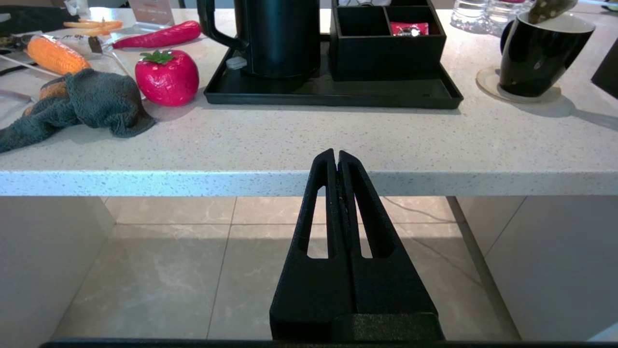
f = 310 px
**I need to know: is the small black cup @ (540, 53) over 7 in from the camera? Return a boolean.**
True

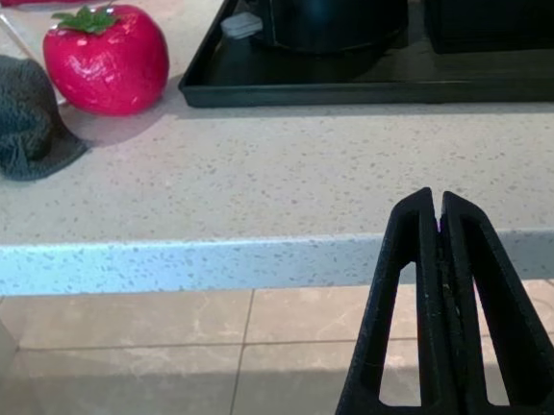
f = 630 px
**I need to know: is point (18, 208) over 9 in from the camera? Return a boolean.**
True

